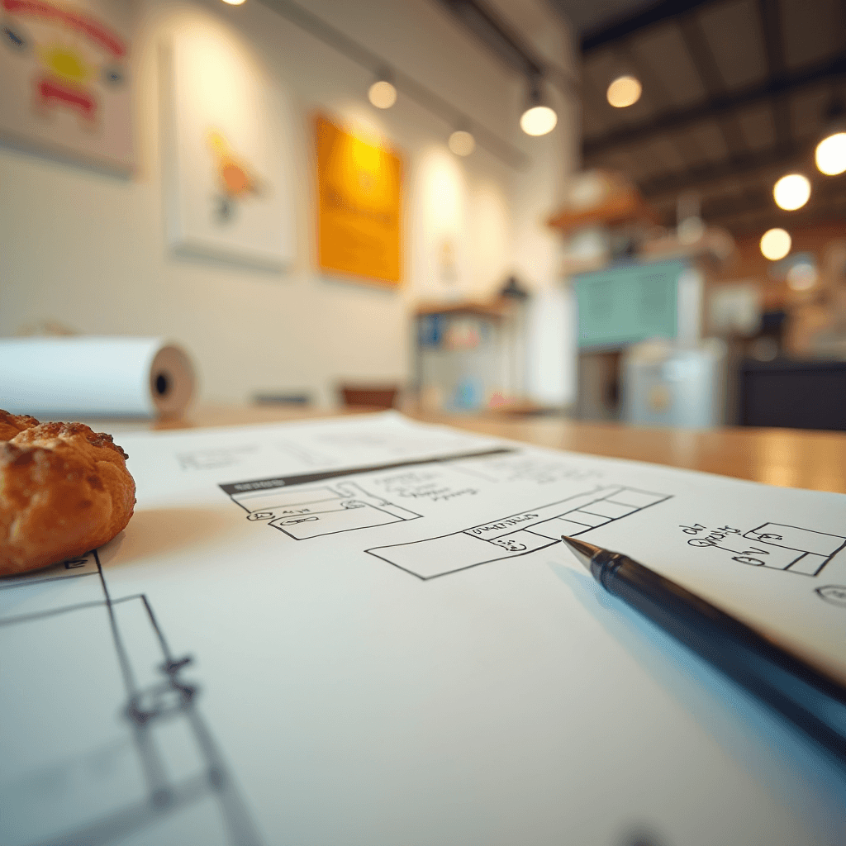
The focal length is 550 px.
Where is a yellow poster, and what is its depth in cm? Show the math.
Location: (358, 206)
Edge pixels: (343, 130), (372, 278)
Size in the image = sqrt((372 - 343)^2 + (278 - 130)^2) = 151 px
Real size ≈ 57.2 cm
Depth = focal length * real size / size in the image = 550 * 57.2 / 151 = 208.3 cm
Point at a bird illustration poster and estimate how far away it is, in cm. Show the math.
Location: (223, 149)
Edge pixels: (198, 15), (246, 264)
Size in the image = sqrt((246 - 198)^2 + (264 - 15)^2) = 254 px
Real size ≈ 75.8 cm
Depth = focal length * real size / size in the image = 550 * 75.8 / 254 = 164.1 cm
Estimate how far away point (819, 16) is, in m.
2.543
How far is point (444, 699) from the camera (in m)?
0.401
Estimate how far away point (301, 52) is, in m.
1.878
